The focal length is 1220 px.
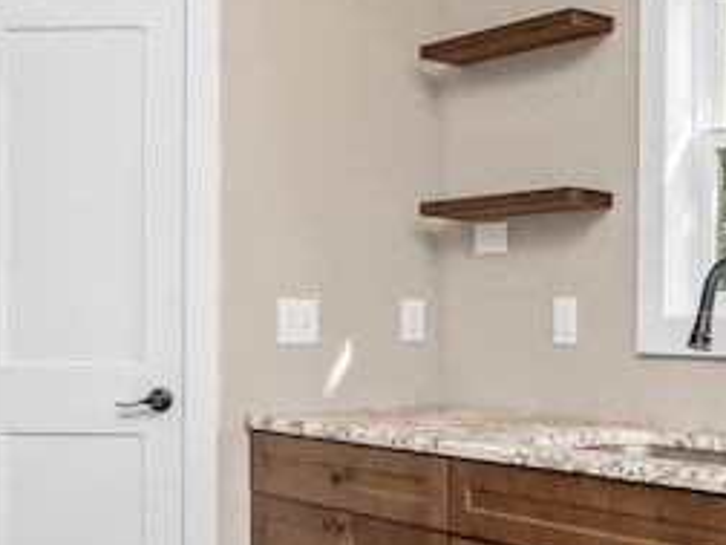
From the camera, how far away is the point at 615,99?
10.2ft

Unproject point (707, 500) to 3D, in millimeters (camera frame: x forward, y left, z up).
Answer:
(2007, -585, -387)

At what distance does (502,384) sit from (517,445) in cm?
96

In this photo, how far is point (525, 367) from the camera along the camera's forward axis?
3.34 m

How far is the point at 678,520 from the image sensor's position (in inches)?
81.1

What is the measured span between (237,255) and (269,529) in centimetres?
73

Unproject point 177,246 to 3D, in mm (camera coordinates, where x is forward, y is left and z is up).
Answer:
(3363, 492, 67)

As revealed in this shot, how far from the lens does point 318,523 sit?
301cm

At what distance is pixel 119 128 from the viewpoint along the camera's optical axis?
135 inches

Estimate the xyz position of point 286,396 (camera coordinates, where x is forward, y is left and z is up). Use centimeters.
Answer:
(337, 20, -34)

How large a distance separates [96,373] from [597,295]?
137 cm

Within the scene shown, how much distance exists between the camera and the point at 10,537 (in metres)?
3.42

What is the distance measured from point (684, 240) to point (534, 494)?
0.90 meters

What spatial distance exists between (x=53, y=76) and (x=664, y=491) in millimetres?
2129

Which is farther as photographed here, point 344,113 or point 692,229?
point 344,113

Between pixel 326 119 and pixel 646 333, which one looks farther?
pixel 326 119

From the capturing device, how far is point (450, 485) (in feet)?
8.50

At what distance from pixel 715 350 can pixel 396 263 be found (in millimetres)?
1107

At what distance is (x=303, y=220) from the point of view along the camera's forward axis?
342 cm

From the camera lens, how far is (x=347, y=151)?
11.5 feet
